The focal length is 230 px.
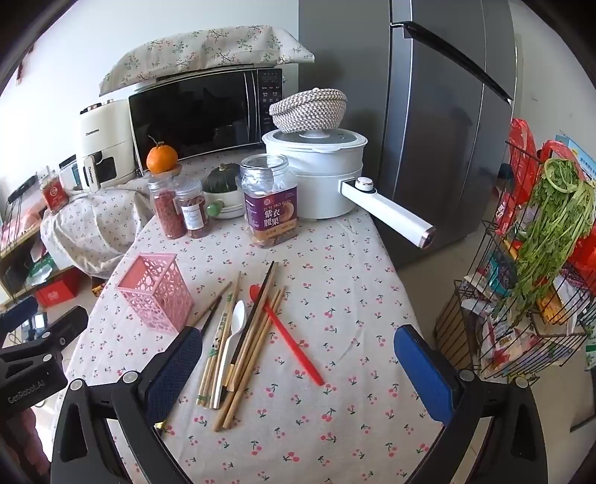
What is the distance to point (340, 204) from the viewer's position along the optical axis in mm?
483

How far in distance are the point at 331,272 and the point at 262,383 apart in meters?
0.22

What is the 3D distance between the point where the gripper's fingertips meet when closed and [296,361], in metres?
0.17

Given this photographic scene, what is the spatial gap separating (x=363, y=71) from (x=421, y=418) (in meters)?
0.75

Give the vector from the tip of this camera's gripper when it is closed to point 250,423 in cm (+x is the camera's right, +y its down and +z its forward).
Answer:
(-5.7, 14.9, 8.3)

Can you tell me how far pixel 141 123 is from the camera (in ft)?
1.39

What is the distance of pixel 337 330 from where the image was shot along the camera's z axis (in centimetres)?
31.2

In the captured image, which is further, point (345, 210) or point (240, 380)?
point (345, 210)

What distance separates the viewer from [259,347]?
0.28 metres

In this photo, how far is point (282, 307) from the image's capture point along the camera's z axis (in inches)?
13.51

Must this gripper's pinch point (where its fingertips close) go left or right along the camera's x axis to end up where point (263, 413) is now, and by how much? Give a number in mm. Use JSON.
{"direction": "left", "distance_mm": 43}

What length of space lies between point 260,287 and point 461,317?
1.507 ft

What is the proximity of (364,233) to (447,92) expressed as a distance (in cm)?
47.7

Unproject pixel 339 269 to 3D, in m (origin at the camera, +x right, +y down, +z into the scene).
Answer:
(0.071, 0.014, 0.402)

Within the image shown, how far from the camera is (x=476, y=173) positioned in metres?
0.67

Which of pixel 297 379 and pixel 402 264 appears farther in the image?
pixel 402 264

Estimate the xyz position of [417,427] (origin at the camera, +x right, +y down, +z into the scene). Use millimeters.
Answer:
(139, 196, 192)

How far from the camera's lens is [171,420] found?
0.20 meters

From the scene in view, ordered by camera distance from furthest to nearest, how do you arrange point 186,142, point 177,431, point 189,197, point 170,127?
point 186,142, point 170,127, point 189,197, point 177,431

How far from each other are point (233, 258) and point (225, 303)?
107mm

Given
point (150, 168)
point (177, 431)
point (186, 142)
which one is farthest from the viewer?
point (186, 142)

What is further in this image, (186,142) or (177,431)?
(186,142)

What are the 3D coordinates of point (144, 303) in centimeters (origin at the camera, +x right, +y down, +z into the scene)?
(-20.7, 5.6, 25.2)

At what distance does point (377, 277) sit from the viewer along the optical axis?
0.39 metres

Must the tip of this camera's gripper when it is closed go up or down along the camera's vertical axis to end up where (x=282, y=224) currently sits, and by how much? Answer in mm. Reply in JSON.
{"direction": "up", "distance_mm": 107}

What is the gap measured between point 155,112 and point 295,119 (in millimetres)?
397

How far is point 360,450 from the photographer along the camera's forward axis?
0.595 feet
